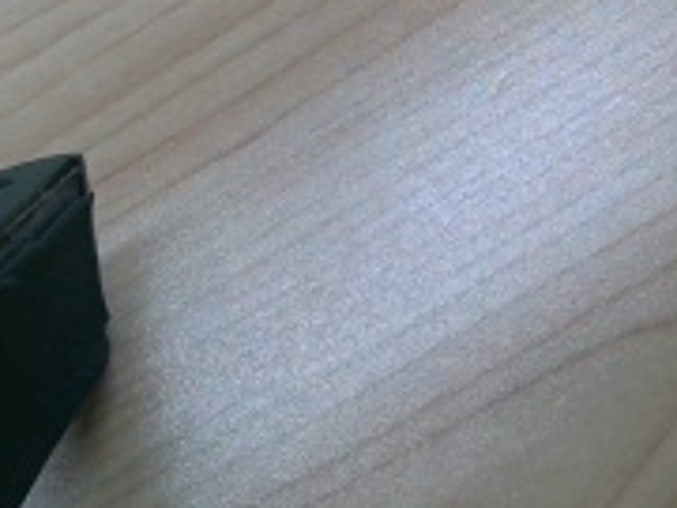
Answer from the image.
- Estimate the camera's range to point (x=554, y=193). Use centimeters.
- 10.8 centimeters
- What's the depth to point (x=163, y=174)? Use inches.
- 4.3 inches
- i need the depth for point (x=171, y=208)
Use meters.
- 0.109 meters
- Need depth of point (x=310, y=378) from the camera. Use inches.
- 3.9 inches
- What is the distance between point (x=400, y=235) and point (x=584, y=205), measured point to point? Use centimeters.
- 2.5 centimeters
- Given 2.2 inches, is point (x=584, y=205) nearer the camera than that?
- No
